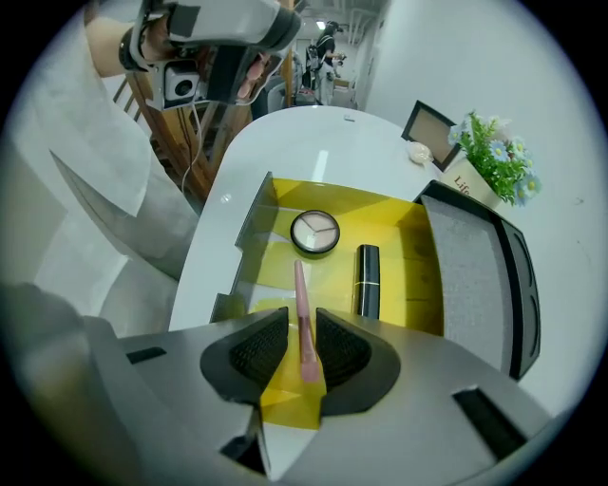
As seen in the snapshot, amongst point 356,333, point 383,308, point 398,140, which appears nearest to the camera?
point 356,333

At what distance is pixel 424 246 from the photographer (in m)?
0.15

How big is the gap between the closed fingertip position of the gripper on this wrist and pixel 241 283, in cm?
4.6

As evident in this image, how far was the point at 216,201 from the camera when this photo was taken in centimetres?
18.3

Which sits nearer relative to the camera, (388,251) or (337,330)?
(337,330)

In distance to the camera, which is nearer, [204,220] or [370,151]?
[204,220]

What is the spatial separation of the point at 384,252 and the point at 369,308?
0.229 feet

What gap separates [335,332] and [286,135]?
0.34 m

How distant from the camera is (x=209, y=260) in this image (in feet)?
0.48

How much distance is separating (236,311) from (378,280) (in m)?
0.12

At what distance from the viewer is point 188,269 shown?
0.458ft

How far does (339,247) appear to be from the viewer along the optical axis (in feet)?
0.49

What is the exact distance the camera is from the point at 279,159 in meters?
0.22

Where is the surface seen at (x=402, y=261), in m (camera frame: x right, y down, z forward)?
(0.111, 0.025, 0.142)

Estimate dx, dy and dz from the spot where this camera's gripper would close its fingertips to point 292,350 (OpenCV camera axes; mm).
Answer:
(-3, 45, 1)

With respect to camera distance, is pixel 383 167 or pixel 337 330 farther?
pixel 383 167

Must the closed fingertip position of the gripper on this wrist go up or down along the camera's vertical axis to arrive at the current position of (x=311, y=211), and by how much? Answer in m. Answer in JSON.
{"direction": "up", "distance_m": 0.083}

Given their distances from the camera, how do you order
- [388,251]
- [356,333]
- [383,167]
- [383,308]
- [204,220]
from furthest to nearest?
[383,167] → [204,220] → [388,251] → [383,308] → [356,333]

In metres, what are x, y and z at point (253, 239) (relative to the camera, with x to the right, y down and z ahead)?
(-0.043, 0.000, 0.118)

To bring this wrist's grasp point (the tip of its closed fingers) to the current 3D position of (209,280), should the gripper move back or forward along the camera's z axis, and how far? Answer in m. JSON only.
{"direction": "forward", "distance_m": 0.029}

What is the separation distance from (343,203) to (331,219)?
23 millimetres

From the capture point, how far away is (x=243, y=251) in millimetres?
106

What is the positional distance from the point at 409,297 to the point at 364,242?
7.8cm

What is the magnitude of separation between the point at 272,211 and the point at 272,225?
16 millimetres

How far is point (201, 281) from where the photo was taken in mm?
135

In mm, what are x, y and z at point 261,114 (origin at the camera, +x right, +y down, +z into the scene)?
(-479, -1450, 1320)

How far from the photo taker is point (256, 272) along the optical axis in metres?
0.13
